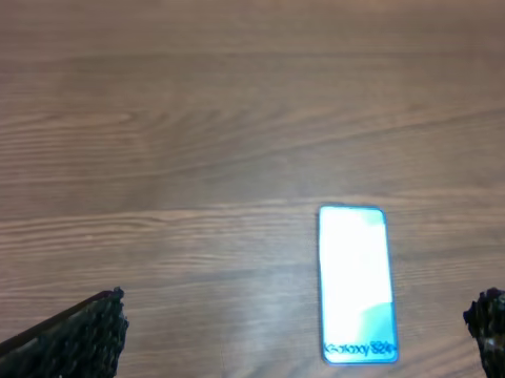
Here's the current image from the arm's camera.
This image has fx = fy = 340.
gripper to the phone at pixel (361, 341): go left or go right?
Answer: Right.
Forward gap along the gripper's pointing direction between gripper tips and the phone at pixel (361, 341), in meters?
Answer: 0.165 m.
